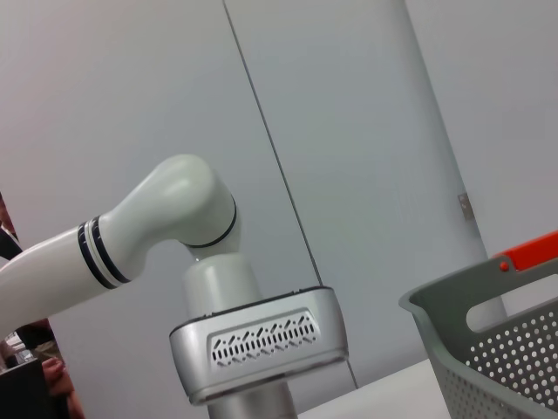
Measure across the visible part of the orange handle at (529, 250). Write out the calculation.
Actual span ≈ 2.4 cm
Opposite edges: (526, 242), (535, 265)
Apparent span = √((535 - 526)² + (265 - 242)²) = 25 px
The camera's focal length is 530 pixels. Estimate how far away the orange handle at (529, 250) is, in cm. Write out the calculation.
Distance from the camera = focal length · actual span / apparent span = 530 · 2.4 / 25 = 50.9 cm
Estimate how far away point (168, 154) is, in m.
0.79
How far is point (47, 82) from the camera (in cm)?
76.0
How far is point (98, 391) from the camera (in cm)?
78.5
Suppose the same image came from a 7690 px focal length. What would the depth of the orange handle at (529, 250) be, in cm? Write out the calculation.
Distance from the camera = focal length · actual span / apparent span = 7690 · 2.4 / 25 = 738.2 cm
